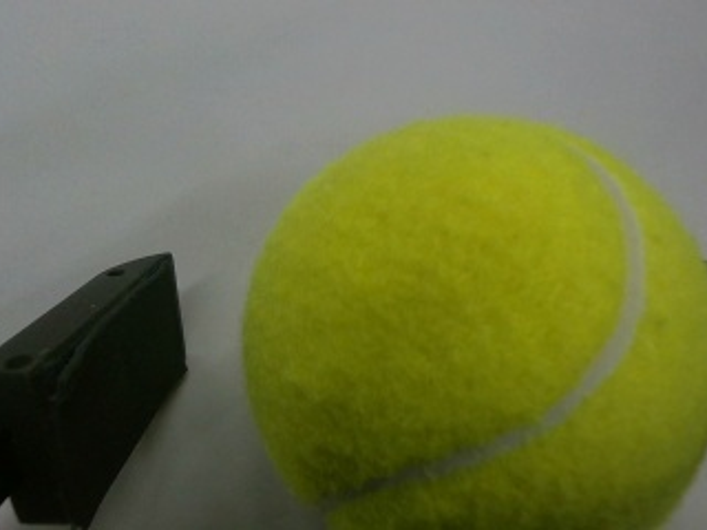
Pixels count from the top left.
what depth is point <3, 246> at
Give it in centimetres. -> 9.9 centimetres
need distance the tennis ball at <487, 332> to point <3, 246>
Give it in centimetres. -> 10.1 centimetres
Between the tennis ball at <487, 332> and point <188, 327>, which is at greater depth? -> point <188, 327>
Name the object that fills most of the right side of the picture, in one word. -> Ball
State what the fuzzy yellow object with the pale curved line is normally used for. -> Playing tennis
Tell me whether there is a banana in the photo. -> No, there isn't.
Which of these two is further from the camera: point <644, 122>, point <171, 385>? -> point <644, 122>
